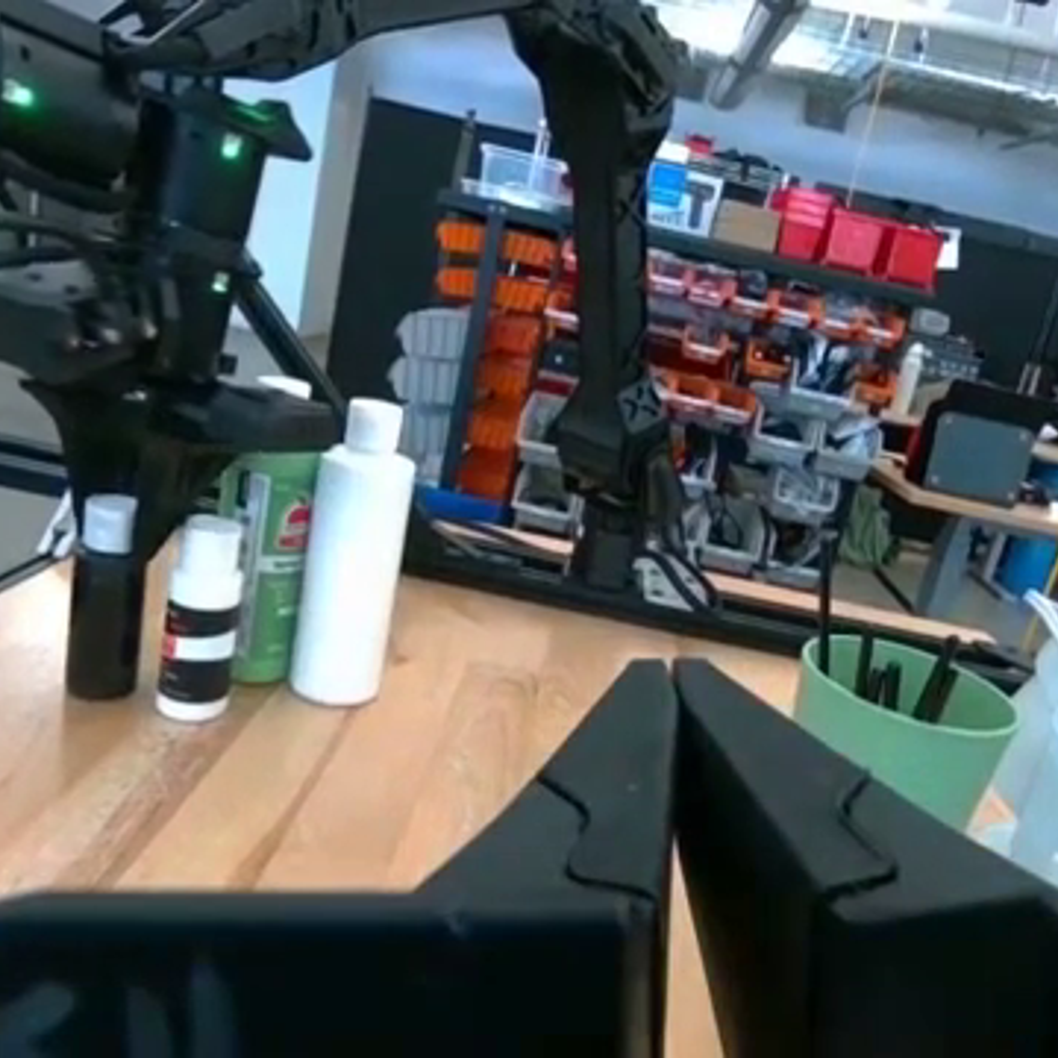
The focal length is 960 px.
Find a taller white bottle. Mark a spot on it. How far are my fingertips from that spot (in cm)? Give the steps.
Where the fingertips would meet: at (664, 698), depth ≈ 10.9 cm
Taller white bottle: at (351, 545), depth ≈ 49.1 cm
Ahead = object depth − fingertip depth = 49.1 − 10.9 = 38.2 cm
Right of the fingertips ≈ -12.3 cm
Down from the fingertips ≈ -1.3 cm
Total distance = √(ahead² + right² + down²) = √(38.2² + (-12.3)² + (-1.3)²) = 40.2 cm
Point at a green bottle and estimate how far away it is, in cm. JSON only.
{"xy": [277, 559], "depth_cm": 48.9}
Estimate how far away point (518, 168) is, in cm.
255.9
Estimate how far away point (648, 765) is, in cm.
7.7
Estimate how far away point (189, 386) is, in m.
0.411
